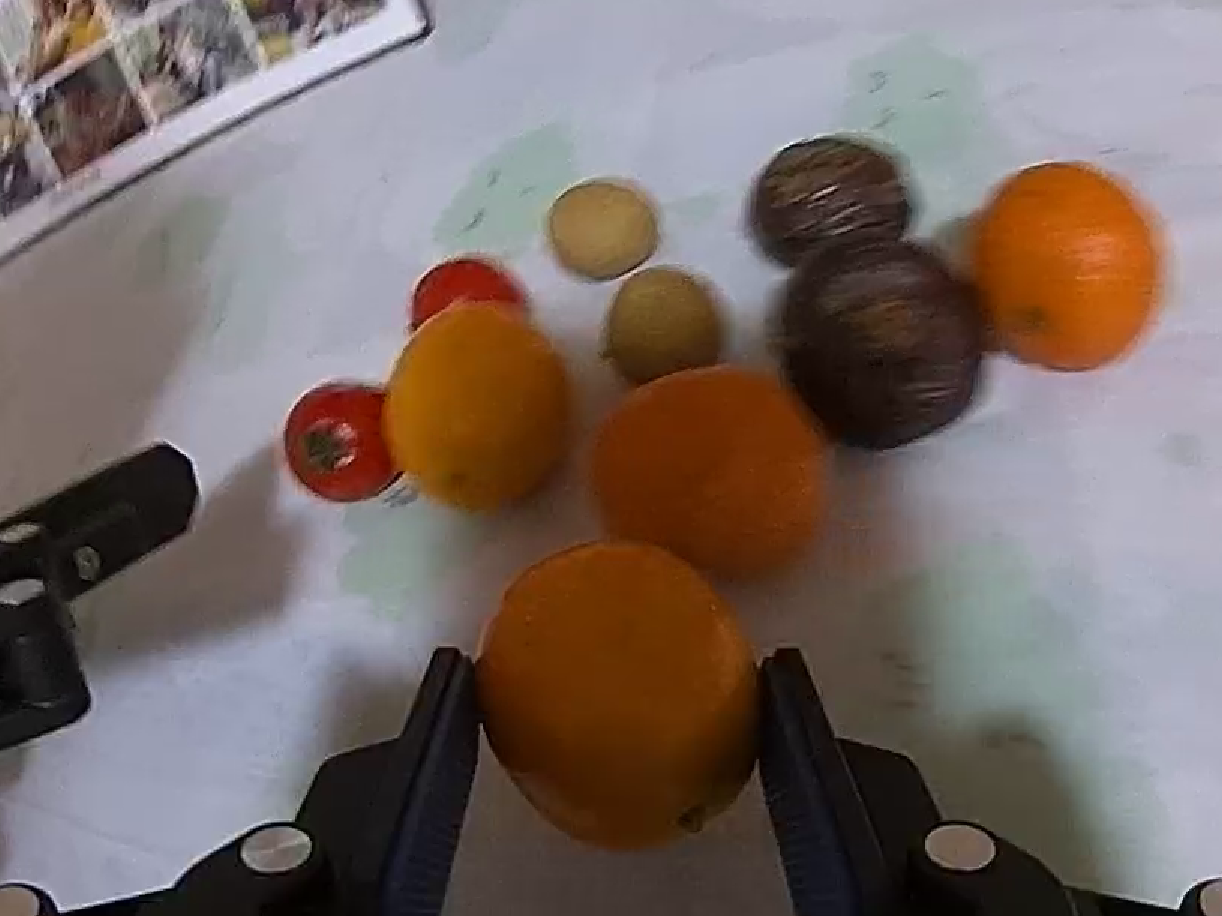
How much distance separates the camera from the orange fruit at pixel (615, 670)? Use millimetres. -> 106
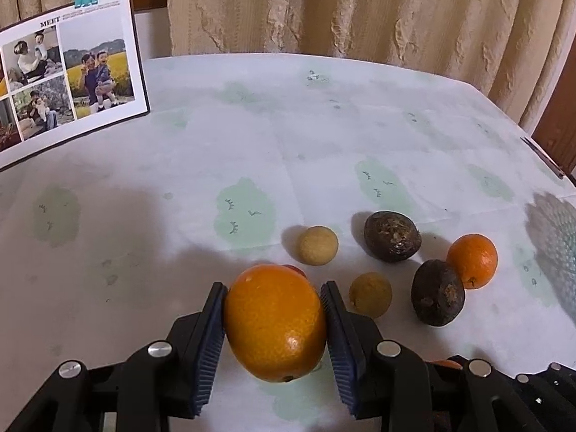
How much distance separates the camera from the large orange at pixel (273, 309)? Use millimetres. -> 97
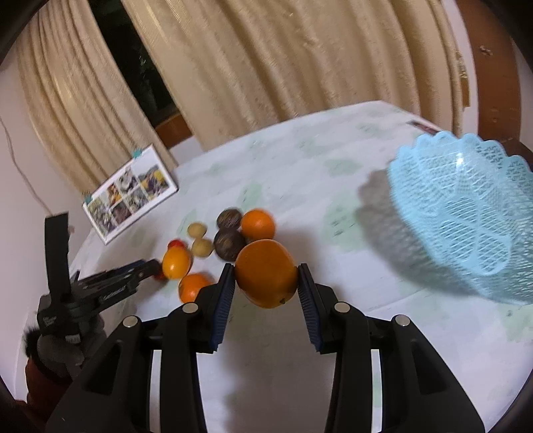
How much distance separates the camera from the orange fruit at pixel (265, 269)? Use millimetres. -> 106
